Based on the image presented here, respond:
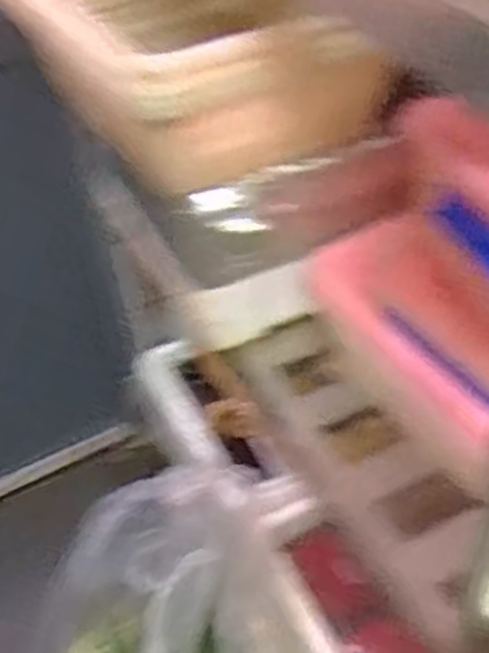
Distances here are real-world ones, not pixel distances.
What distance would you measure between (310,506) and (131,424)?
0.66 metres

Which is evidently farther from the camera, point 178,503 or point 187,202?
point 178,503

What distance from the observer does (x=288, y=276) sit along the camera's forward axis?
969mm

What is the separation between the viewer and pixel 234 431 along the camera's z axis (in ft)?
4.03

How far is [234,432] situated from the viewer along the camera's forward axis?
1.23 metres

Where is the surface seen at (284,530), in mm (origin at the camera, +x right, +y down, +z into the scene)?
(57, 290, 1129)

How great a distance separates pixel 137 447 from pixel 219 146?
1014 mm

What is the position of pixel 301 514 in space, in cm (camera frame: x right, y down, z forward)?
(8.0, 26.5, 112.5)

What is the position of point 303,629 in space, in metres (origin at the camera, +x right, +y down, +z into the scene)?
(0.077, 0.394, 1.030)

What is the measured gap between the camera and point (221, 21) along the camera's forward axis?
3.356ft

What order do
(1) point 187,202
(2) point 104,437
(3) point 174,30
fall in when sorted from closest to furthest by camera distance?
1. (1) point 187,202
2. (3) point 174,30
3. (2) point 104,437

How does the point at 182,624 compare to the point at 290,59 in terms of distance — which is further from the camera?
the point at 182,624

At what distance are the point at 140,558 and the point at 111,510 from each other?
0.08 meters

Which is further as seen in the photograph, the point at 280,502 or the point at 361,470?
the point at 280,502

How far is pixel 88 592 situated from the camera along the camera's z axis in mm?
1194

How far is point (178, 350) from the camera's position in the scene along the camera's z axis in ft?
4.49

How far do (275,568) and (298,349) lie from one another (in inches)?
12.22

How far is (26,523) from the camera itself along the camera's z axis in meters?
1.59

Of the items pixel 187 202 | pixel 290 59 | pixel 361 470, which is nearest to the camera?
pixel 290 59

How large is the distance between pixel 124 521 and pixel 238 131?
637 mm

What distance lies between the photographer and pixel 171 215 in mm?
828

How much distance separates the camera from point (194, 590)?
1.08 m

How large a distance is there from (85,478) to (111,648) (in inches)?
19.44
